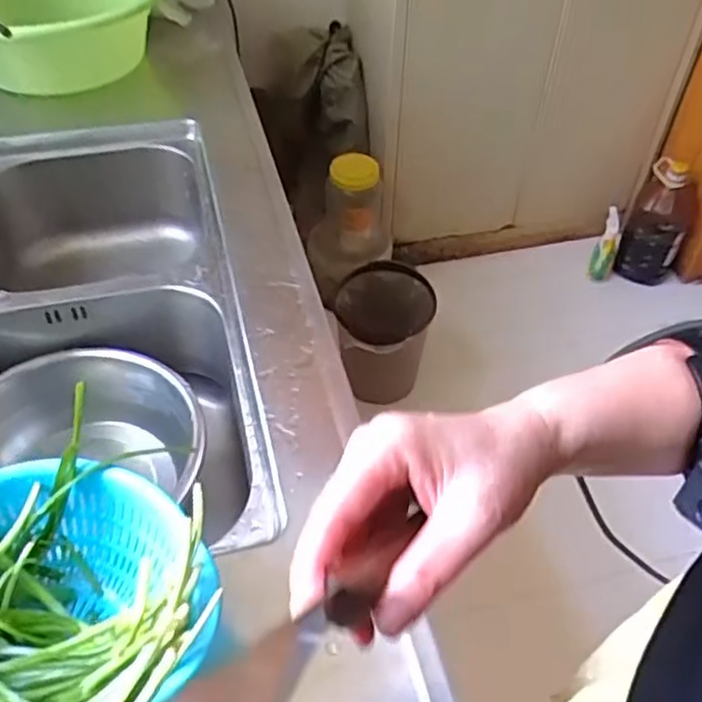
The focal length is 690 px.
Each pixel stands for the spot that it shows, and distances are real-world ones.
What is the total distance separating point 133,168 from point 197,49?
0.296 m

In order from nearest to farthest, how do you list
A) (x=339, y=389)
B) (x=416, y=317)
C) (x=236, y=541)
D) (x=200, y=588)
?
(x=200, y=588) → (x=236, y=541) → (x=339, y=389) → (x=416, y=317)

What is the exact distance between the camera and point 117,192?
1030mm

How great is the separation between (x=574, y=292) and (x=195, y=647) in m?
1.633

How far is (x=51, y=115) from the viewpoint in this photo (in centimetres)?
117.0

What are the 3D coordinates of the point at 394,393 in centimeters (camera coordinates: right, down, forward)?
(9.5, 9.3, 150.6)

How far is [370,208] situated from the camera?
153.7 cm

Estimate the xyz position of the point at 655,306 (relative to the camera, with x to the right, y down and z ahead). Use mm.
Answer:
(829, -120, 1875)

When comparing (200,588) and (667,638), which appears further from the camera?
(200,588)

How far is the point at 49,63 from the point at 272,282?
0.491 metres

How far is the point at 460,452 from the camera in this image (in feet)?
0.976

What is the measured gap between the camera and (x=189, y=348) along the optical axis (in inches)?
34.24

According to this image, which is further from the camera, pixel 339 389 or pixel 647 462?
pixel 339 389

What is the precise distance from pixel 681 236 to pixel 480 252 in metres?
0.477

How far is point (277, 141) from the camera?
1773mm

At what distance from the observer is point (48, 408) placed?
78.4 cm

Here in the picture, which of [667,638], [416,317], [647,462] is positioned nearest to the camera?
[647,462]

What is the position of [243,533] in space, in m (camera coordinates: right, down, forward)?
(-0.093, 0.157, 0.596)

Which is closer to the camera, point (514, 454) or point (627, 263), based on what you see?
point (514, 454)

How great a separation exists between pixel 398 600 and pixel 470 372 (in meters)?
1.626

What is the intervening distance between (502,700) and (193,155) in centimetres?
83.9

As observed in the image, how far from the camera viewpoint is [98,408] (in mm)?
833

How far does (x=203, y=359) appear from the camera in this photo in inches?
34.84
